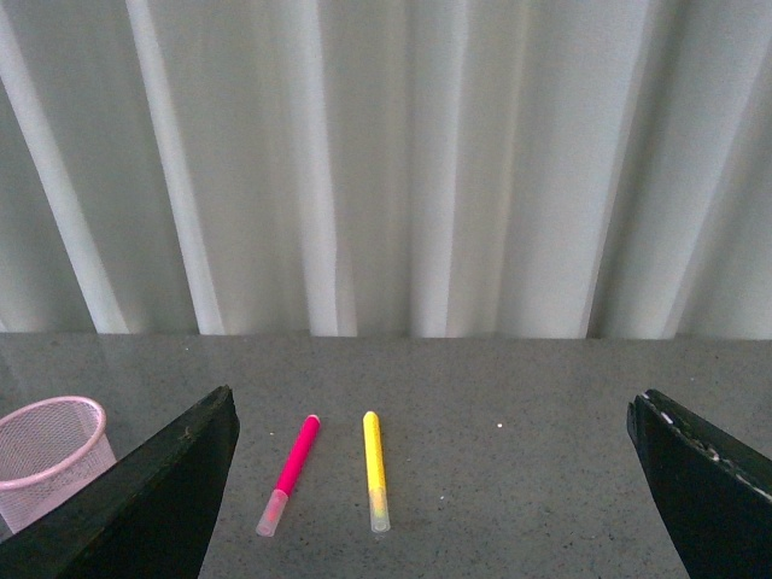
How far is the pink pen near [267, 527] from where the fingertips are (centimeters)? A rough figure will do. Answer: 35 cm
